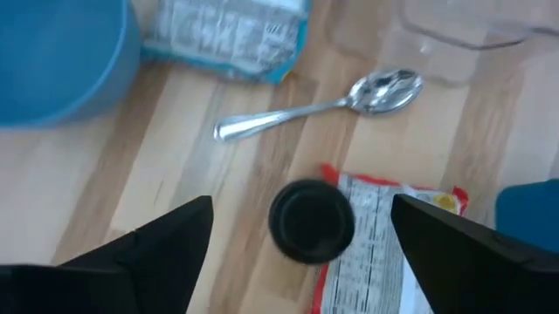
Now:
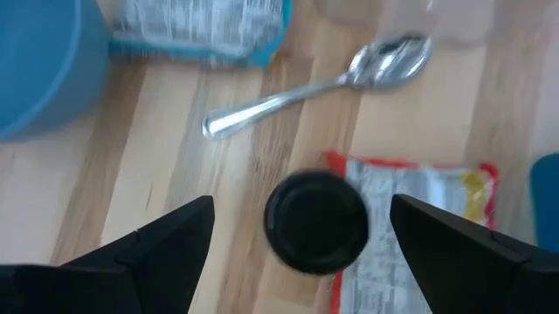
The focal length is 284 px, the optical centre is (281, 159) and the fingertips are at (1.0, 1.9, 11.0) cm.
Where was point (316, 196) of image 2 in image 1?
[312, 201]
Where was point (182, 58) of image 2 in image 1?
[203, 70]
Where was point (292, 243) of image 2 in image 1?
[291, 240]
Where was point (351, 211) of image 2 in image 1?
[342, 217]
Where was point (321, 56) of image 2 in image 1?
[326, 80]
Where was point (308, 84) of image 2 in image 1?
[312, 103]
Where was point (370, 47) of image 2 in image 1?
[369, 78]
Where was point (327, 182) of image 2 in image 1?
[324, 190]
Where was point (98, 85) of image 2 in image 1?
[126, 86]
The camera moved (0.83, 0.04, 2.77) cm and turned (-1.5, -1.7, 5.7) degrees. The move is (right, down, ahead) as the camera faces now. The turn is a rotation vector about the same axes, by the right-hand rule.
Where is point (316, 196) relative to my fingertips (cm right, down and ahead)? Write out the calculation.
Match in image 1: (312, 201)
Lens distortion: small
Corrected for the turn = (312, 201) rotated by (1.5, 1.7, -5.7) degrees = (324, 190)
Disparity in x = 324 − 316 = 8 px, too small to triangulate
Estimated depth ≈ 12.1 cm
Right of the camera = (x − centre x) × depth / focal length = (316 − 281) × 12.1 / 284 = 1.5 cm
Down from the camera = (y − centre y) × depth / focal length = (196 − 159) × 12.1 / 284 = 1.6 cm
From the fingertips = (right, down, depth) − fingertips = (1.5, 1.6, 12.1) − (1.0, 1.9, 11.0) = (0.5, -0.3, 1.1) cm
Between the fingers? maybe
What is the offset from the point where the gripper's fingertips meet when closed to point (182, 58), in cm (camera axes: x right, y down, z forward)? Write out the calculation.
Match in image 1: (203, 70)
Lens distortion: small
Corrected for the turn = (203, 70) rotated by (1.5, 1.7, -5.7) degrees = (203, 70)
Disparity in x = 203 − 182 = 21 px
Pixels from centre = 203 − 281 = -78 px
Depth = (focal length × move right − pixels from centre × move ahead) / disparity = (284 × 0.83 − (-78) × 2.77) / 21 = (235.72 − (-216.06)) / 21 = 451.78 / 21 = 21.5 cm
Right of the camera = (x − centre x) × depth / focal length = (182 − 281) × 21.5 / 284 = -7.5 cm
Down from the camera = (y − centre y) × depth / focal length = (58 − 159) × 21.5 / 284 = -7.6 cm
From the fingertips = (right, down, depth) − fingertips = (-7.5, -7.6, 21.5) − (1.0, 1.9, 11.0) = (-8.5, -9.5, 10.5) cm
Between the fingers? no
